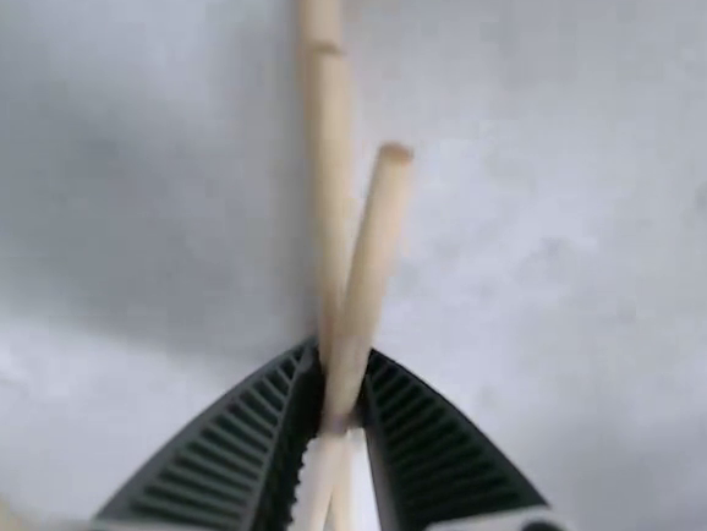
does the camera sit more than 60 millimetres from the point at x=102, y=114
Yep.

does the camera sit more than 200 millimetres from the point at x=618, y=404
Nope.

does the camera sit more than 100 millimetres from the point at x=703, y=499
Yep.

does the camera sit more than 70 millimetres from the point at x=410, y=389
Yep.

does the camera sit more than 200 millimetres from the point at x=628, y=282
Nope.

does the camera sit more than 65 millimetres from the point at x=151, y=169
Yep.

